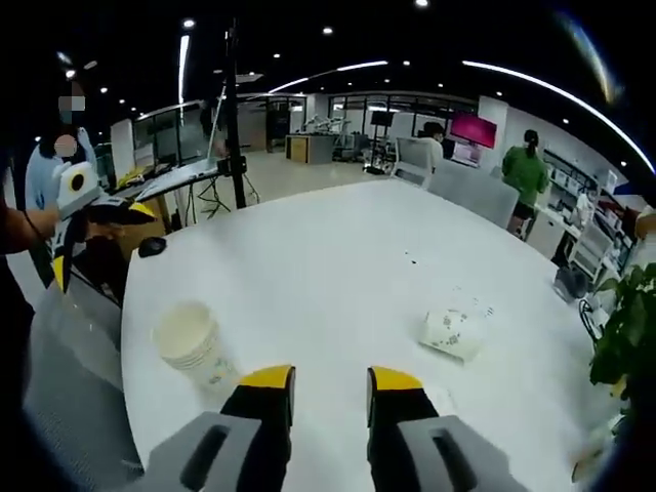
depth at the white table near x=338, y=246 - 48.4 centimeters
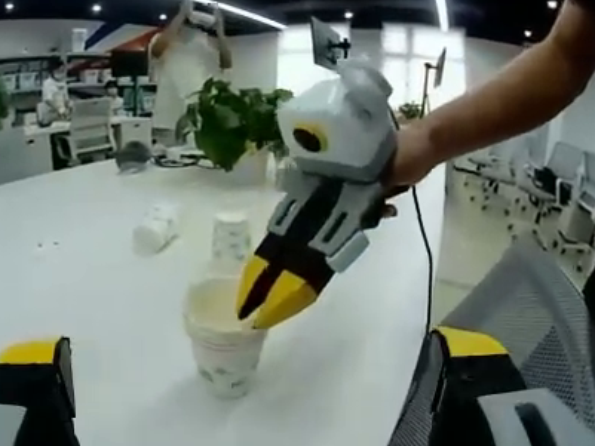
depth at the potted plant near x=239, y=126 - 77.0 centimeters
